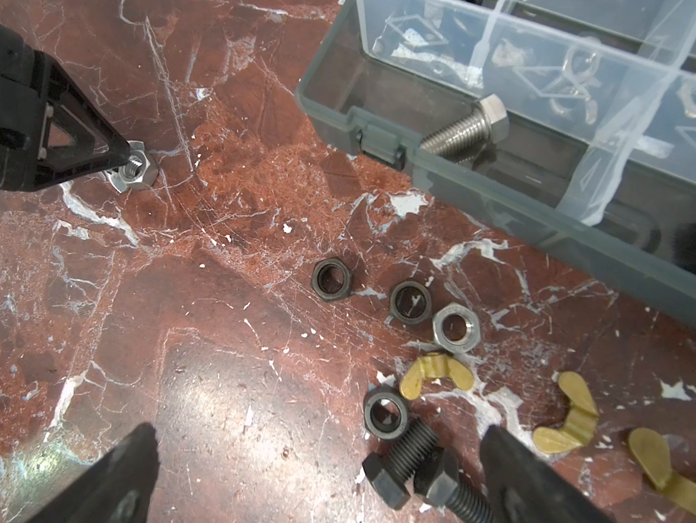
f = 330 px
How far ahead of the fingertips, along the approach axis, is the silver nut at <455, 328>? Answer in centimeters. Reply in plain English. The remaining forward travel before the fingers are even with the silver nut at <455, 328> is 8.6cm.
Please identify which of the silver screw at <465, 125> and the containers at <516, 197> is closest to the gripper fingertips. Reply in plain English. Measured against the silver screw at <465, 125> and the containers at <516, 197>, the gripper tips sit closer to the containers.
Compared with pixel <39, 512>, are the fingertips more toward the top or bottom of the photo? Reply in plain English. The fingertips are nearer the top of the photo than pixel <39, 512>.
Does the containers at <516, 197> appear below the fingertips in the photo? No.
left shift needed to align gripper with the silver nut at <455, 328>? no
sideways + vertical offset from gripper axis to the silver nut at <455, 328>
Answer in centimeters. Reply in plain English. Aligning the claw with the silver nut at <455, 328> in the gripper frame takes 8.2cm right and 3.2cm down.
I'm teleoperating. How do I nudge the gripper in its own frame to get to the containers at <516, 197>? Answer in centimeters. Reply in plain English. Using the gripper's own axes, the move from the fingertips to the containers at <516, 197> is 9.0cm right, 4.3cm up and 7.6cm forward.
